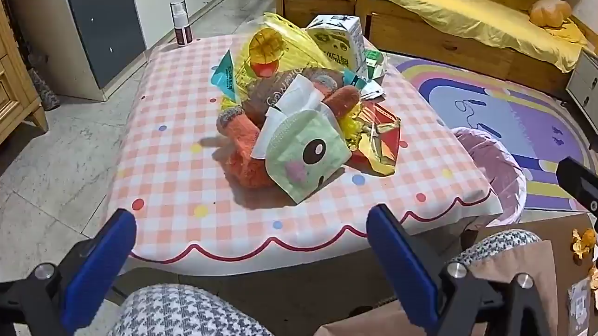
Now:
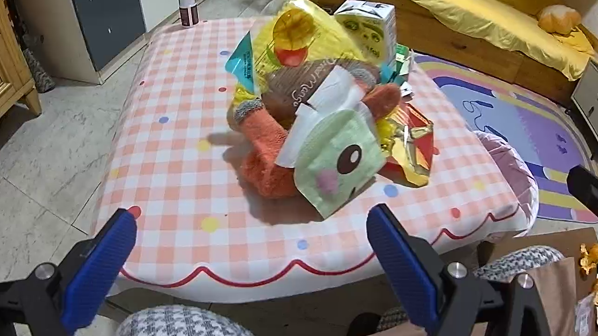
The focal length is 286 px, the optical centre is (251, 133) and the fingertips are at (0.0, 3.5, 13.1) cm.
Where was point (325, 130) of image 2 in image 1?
[289, 128]
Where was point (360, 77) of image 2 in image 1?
[322, 83]
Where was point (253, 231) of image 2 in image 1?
[236, 215]
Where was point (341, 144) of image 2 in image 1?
[305, 139]
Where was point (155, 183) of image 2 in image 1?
[155, 180]
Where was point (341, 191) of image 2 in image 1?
[310, 179]
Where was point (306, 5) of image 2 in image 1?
[277, 24]
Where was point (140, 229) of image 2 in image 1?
[143, 218]
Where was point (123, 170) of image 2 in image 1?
[128, 171]
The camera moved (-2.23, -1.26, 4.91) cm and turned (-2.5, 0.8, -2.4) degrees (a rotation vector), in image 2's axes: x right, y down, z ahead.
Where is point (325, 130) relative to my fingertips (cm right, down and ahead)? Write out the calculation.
Match in image 1: (289, 128)
Lens distortion: small
Without the rotation = (289, 128) rotated by (2.5, -0.8, 2.4) degrees = (285, 117)
Parallax in x = 285 − 325 = -40 px
Pixels from centre = 285 − 251 = 34 px
Depth = (focal length × move right − pixels from centre × move ahead) ÷ parallax = (286 × (-2.23) − 34 × 4.91) ÷ (-40) = (-637.78 − 166.94) ÷ (-40) = -804.72 ÷ (-40) = 20.1 cm
Right of the camera = (x − centre x) × depth ÷ focal length = (325 − 251) × 20.1 ÷ 286 = 5.2 cm
Down from the camera = (y − centre y) × depth ÷ focal length = (130 − 133) × 20.1 ÷ 286 = -0.2 cm
Offset = (right, down, depth) − fingertips = (5.2, -0.2, 20.1) − (0.0, 3.5, 13.1) = (5.2, -3.7, 7.0) cm
Between the fingers? no
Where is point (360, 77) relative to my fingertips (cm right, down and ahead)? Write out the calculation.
Match in image 1: (322, 83)
Lens distortion: too large to triangulate
Depth by eye ≈ 22.6 cm
Right of the camera ≈ 9.1 cm
Down from the camera ≈ -4.7 cm
Offset = (right, down, depth) − fingertips = (9.1, -4.7, 22.6) − (0.0, 3.5, 13.1) = (9.1, -8.2, 9.5) cm
Between the fingers? no
